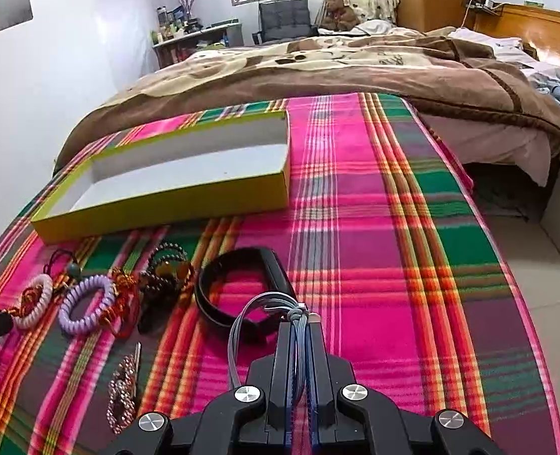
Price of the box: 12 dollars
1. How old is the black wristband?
Can't tell from the photo.
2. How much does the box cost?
The box costs 12 dollars.
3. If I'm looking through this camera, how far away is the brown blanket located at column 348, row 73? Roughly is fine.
828 millimetres.
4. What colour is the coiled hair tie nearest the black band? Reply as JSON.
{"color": "purple"}
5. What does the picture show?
A robot gripper reaches over a bright plaid cloth holding an open box, a black band, hair ties and bracelets, with a bed behind.
